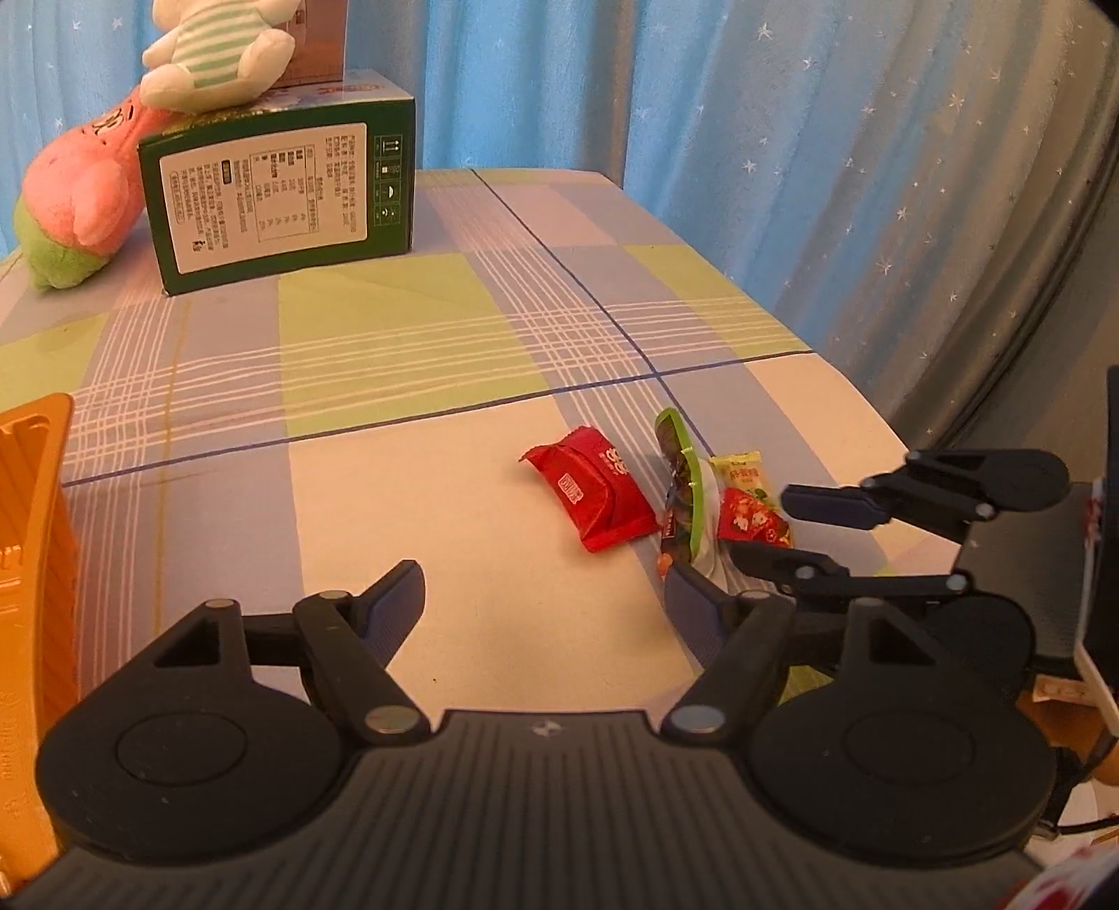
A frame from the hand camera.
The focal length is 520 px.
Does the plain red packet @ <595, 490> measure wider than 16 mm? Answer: yes
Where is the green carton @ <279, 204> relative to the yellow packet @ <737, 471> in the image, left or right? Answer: left
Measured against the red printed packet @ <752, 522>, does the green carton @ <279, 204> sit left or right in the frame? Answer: left
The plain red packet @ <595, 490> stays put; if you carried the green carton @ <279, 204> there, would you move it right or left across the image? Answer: right
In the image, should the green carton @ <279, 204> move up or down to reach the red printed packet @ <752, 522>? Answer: down
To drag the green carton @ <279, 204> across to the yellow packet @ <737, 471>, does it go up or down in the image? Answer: down
